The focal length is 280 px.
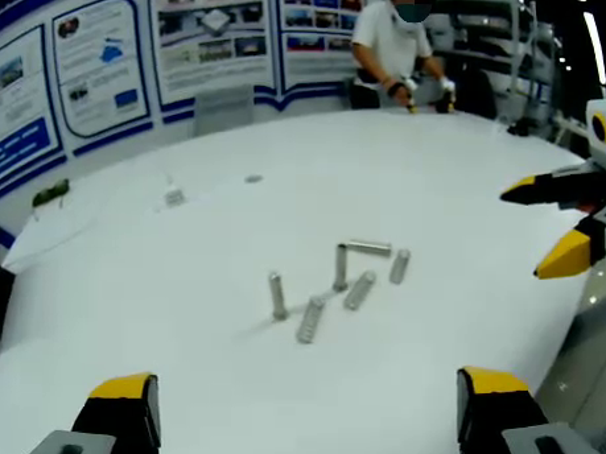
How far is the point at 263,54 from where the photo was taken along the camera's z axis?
77.51 inches

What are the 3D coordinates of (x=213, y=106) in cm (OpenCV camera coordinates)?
(-59.1, -80.9, 167.3)

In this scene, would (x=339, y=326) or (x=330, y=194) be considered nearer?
(x=339, y=326)

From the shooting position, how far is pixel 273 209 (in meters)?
0.475

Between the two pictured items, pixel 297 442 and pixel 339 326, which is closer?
pixel 297 442

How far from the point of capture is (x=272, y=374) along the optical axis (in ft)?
0.736

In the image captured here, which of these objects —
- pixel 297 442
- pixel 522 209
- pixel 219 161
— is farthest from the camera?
pixel 219 161

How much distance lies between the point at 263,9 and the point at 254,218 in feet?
7.187

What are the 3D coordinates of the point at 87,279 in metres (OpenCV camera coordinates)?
(-0.338, 0.076, 0.339)

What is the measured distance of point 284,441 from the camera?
17.0 centimetres

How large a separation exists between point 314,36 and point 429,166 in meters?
2.128

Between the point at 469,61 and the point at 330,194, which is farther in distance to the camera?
the point at 469,61

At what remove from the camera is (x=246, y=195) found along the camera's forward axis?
527 millimetres

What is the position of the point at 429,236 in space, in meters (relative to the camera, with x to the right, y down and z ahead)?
(0.188, 0.013, 0.385)

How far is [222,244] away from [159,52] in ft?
6.531

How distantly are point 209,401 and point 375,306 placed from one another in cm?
19.3

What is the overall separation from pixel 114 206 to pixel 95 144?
1672 millimetres

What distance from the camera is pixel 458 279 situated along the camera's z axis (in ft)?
1.006

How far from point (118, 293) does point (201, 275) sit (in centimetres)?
12.7

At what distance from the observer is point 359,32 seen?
4.076 feet

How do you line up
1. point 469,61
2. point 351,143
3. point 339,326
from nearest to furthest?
point 339,326 → point 351,143 → point 469,61

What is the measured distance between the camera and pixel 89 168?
1683 millimetres

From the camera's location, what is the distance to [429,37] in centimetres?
205.6
